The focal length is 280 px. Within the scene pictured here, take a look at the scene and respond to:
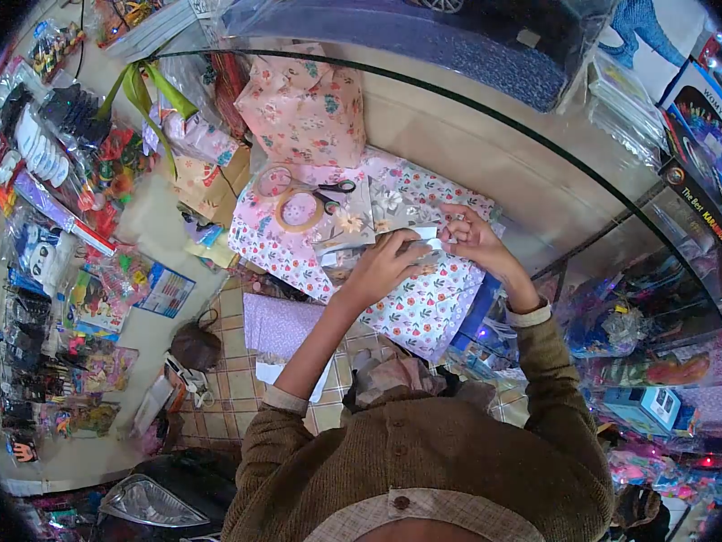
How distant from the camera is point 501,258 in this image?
1.246ft

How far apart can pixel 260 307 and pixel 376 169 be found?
106.2cm

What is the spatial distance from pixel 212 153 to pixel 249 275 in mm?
1097

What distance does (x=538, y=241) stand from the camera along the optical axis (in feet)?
1.717

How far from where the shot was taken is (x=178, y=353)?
1.305m

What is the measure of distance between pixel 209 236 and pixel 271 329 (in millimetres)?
599

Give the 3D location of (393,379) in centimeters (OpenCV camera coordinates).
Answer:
(5.5, 18.6, 44.8)

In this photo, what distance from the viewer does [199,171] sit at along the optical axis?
84.8 cm

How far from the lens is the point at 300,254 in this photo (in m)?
0.530

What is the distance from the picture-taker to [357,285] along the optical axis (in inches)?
15.52

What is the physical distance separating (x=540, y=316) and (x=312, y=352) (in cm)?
35.1

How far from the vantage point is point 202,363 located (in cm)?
134.8

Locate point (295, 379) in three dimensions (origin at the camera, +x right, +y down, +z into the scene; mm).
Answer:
(-101, 164, 392)

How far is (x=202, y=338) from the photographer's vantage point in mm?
1414

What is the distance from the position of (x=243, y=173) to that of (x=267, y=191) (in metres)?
0.444

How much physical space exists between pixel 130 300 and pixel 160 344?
18.92 inches

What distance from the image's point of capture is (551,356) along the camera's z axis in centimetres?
33.8

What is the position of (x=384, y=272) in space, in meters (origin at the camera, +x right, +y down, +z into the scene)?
(0.032, 0.001, 0.388)
